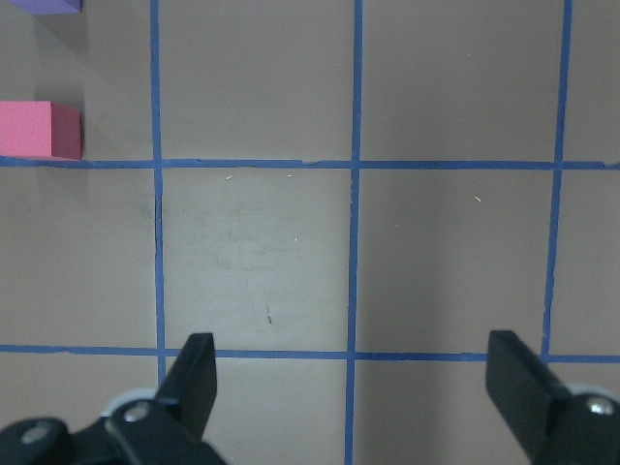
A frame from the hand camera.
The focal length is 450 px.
> So how far away from us is the spot at pixel (356,30) in this picture? A rough figure will do.
21 in
> What's the distance from my viewpoint to the spot at pixel (316,56)? A rough figure will do.
21 in
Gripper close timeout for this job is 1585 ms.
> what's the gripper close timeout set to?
1585 ms
> From this vantage point, how far off is the spot at pixel (127,255)? A rough figure will do.
22 in
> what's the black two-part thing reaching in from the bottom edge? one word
gripper
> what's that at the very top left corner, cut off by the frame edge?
a purple block
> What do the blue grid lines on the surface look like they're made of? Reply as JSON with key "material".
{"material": "tape"}
> Tell me how far into the scene the pinkish-red block at (40,129) sits, measured from the camera. A rough figure will do.
19 in
